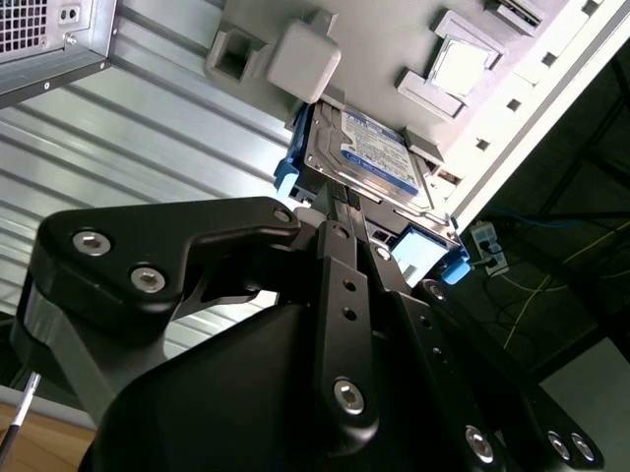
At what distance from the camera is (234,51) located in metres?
0.299

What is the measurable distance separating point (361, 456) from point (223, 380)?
0.086 feet

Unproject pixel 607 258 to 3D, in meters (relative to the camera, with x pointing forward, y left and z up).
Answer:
(1.346, -1.028, -0.084)

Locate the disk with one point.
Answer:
(364, 162)

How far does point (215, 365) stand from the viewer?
0.220 feet

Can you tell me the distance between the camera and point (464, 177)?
1.192ft

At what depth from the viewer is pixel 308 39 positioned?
0.174 metres

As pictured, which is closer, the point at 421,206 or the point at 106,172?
the point at 421,206

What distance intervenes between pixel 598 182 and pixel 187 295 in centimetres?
141.0

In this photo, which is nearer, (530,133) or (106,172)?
(530,133)

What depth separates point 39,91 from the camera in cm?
24.5

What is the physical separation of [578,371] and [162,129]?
71.94 inches

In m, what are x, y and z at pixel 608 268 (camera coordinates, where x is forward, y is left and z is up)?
(1.371, -1.050, -0.124)

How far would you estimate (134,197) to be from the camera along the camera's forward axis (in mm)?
394

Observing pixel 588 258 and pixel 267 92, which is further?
pixel 588 258

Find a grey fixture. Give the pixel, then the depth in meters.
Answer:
(394, 40), 0.296 meters

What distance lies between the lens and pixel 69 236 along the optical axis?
71 millimetres

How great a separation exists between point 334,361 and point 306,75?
14.9cm

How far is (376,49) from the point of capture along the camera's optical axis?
300mm
